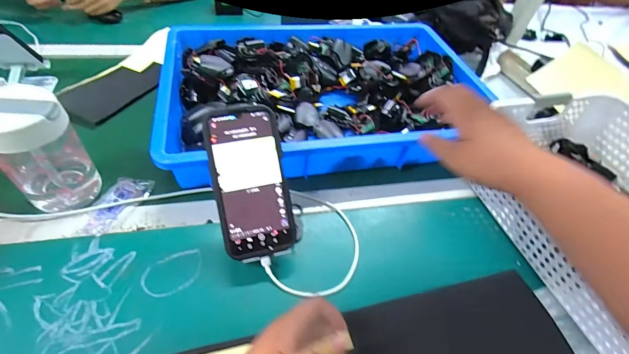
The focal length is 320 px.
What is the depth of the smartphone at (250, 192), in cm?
37.8
